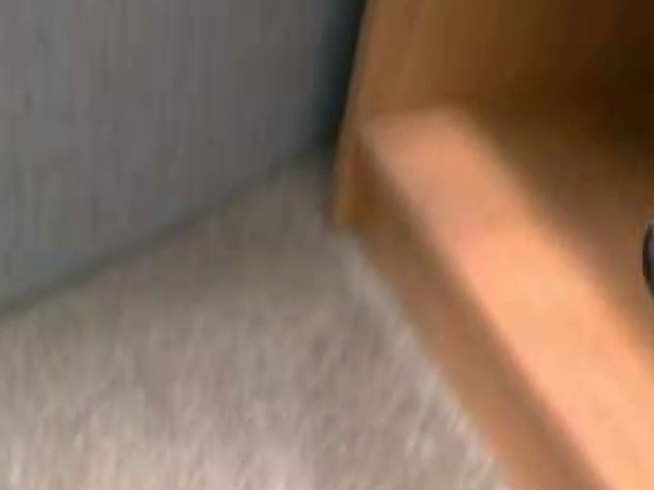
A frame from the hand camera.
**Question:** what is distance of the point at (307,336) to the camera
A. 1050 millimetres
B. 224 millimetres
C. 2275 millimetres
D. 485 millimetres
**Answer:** D

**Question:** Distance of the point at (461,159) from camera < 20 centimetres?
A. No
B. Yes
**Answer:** A

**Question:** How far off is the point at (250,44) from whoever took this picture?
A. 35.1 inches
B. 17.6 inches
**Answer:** B

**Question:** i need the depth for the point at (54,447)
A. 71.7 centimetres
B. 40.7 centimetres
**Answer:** B

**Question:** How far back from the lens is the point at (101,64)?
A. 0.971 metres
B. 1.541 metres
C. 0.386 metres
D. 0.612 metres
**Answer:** C

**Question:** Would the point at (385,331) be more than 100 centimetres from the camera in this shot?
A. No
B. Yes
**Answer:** A

